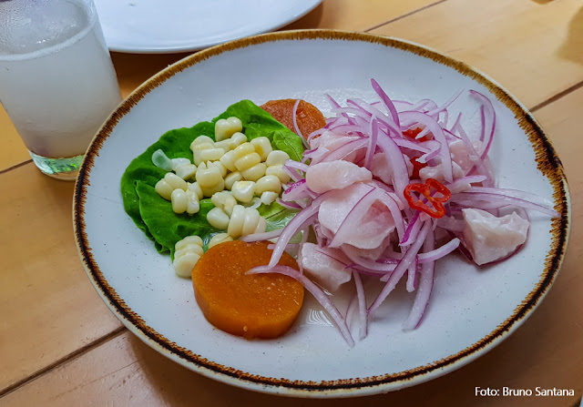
I'd like to know the width of the white ceramic plate at (311, 340). Report lengths in centimeters. Digits only. 26.0
How wide does the hand have to open to take the red chili pepper slice at (429, 197)? Report lengths in centimeters. Digits only. 2.3
How wide do my fingers need to spread to hold the white fish piece at (364, 218)? Report lengths in centimeters. Digits only. 3.8
